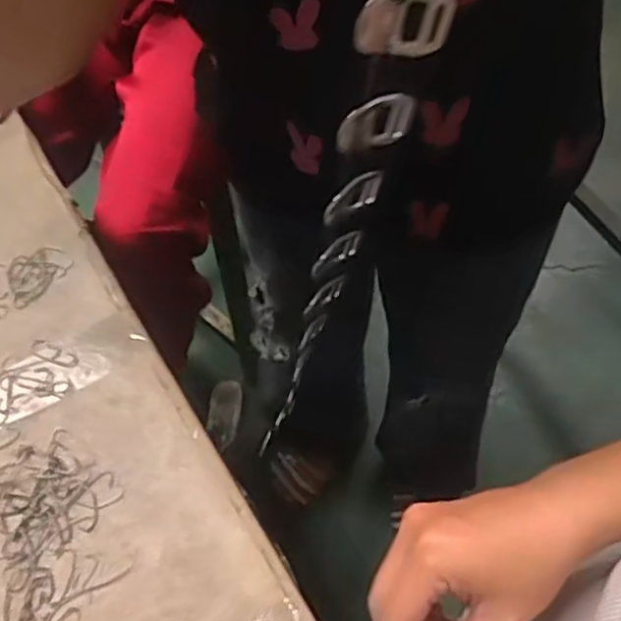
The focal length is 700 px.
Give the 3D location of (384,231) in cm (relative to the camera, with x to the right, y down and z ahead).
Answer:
(6.6, -7.0, 61.3)

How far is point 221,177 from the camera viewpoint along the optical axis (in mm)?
709

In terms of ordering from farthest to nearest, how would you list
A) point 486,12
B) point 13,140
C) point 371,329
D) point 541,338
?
point 541,338 → point 371,329 → point 13,140 → point 486,12

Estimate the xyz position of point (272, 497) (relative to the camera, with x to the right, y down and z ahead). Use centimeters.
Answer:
(-6.6, 33.4, 126.0)

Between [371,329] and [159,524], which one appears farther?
[371,329]

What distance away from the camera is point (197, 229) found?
0.855m

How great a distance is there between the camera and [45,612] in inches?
17.85

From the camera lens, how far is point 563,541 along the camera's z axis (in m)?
0.328

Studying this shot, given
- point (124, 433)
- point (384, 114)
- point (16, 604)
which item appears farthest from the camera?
point (124, 433)

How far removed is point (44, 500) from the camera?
0.487 m

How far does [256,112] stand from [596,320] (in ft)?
3.714

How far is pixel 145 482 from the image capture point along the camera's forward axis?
1.610 feet

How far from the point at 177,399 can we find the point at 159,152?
1.160 feet

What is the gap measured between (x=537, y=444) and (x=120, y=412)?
1.049 meters

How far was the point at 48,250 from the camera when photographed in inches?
23.38

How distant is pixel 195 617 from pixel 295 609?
6.3 centimetres

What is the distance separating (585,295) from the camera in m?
1.504

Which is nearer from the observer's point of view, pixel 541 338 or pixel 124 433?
pixel 124 433

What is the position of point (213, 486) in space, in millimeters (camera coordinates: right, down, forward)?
(-66, 122, 489)

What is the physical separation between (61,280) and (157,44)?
0.353 metres

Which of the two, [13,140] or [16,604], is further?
[13,140]

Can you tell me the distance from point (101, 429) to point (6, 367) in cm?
9.4

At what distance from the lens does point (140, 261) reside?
2.828 ft
